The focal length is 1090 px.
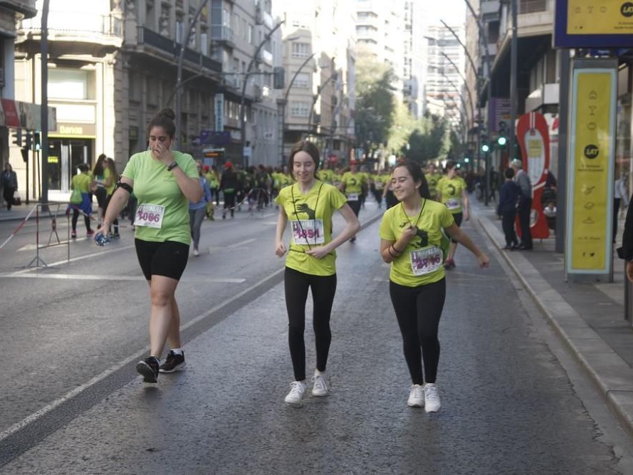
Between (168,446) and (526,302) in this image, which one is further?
(526,302)

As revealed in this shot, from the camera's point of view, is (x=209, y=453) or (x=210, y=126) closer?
(x=209, y=453)

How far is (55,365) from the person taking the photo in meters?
7.90

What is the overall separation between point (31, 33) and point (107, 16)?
11.4ft

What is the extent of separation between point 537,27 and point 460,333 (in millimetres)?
33035

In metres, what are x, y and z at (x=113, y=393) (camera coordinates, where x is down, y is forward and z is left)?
(1.00, 6.96, 1.30)

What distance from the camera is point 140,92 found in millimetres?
51732

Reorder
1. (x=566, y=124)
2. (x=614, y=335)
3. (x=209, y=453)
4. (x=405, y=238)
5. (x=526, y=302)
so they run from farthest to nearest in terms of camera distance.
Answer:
(x=566, y=124)
(x=526, y=302)
(x=614, y=335)
(x=405, y=238)
(x=209, y=453)

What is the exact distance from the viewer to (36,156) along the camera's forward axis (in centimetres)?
4534

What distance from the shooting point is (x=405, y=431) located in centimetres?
612

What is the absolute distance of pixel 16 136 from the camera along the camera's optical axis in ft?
123

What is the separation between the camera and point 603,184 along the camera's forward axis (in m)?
13.9

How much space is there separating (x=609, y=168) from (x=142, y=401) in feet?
28.9

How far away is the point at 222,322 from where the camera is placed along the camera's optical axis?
10.4m

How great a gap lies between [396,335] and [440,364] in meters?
1.50

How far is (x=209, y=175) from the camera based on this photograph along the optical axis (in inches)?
1357

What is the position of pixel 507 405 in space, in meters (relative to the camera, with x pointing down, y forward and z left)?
(1.06, 6.89, -1.20)

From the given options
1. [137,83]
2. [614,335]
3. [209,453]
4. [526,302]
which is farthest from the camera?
[137,83]

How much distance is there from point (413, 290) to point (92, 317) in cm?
474

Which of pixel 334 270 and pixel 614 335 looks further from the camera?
pixel 614 335

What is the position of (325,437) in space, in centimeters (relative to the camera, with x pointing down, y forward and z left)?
(109, 593, -5)

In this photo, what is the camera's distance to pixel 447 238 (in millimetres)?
6915

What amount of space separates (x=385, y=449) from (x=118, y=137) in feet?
145
